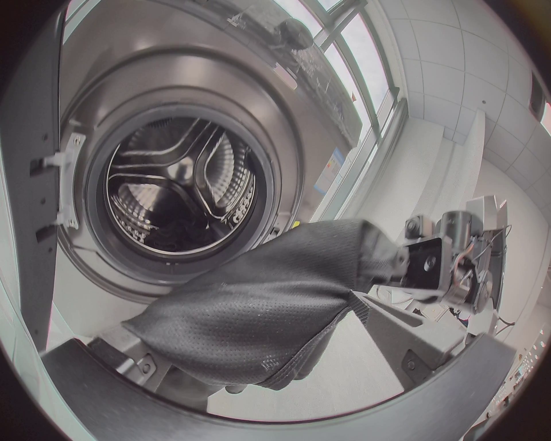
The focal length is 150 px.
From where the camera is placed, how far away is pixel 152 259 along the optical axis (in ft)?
0.82

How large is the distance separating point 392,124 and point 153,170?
9.600 ft

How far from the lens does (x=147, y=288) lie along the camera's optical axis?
22.8cm

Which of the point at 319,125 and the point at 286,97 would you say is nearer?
the point at 286,97

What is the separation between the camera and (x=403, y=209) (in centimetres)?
179.2

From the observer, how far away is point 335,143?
30.4 centimetres

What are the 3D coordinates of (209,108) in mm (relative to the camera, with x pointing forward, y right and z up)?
(152, -85, 142)

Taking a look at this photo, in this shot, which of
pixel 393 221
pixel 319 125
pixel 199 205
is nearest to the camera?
pixel 319 125

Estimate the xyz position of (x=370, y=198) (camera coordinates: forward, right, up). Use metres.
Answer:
(2.104, 1.493, 0.339)

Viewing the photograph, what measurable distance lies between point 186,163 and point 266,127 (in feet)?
1.04

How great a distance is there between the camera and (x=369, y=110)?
1.45 meters

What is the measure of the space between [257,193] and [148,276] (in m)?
0.28

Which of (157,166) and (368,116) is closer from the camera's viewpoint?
(157,166)

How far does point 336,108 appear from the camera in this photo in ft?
0.80

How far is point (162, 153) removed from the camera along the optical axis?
1.120ft

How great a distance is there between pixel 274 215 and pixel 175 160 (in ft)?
1.10

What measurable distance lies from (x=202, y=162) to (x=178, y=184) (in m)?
0.10

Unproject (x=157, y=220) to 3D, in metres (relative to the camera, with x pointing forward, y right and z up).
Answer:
(0.442, -0.418, -0.003)

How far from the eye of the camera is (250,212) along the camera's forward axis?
0.35 m

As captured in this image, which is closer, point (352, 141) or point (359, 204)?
point (352, 141)

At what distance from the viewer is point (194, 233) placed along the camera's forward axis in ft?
1.24

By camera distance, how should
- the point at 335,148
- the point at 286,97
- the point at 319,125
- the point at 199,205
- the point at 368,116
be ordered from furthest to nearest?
the point at 368,116 > the point at 199,205 > the point at 335,148 > the point at 319,125 > the point at 286,97

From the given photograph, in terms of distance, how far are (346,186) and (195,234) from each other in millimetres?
1977
